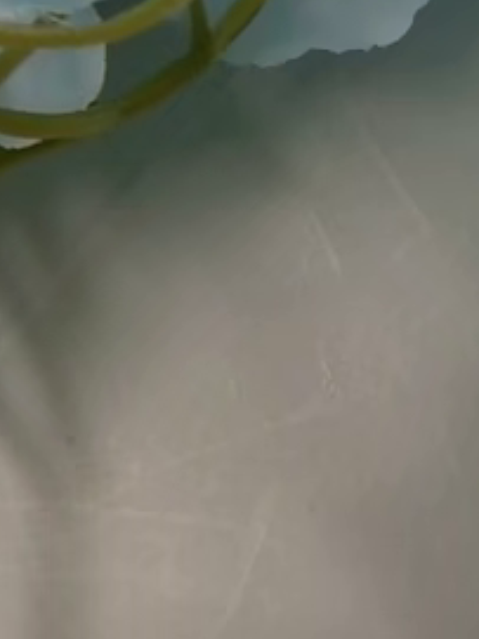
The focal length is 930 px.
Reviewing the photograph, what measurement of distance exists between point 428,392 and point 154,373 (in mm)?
32

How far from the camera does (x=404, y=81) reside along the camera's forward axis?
0.11 metres

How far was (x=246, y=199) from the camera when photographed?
112 millimetres

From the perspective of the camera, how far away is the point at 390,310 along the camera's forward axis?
10.9cm

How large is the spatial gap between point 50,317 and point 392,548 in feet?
0.16

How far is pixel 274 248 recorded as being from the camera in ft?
0.36

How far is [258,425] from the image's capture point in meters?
0.11

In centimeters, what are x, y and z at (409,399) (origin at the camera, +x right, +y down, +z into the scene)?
(2.0, 0.9, 10.7)

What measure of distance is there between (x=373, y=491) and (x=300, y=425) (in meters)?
0.01

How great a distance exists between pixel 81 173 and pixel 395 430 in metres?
0.05

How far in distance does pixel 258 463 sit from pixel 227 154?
0.04 m

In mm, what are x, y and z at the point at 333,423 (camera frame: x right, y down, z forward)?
(11, 12, 108)

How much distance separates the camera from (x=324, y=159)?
11.1 cm

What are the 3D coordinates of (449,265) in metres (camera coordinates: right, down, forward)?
(0.025, -0.006, 0.108)

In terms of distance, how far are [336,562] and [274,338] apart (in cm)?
2.7

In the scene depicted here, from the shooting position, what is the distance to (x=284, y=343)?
0.361 ft

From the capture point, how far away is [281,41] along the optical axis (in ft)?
0.33

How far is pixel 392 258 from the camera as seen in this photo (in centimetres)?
10.9
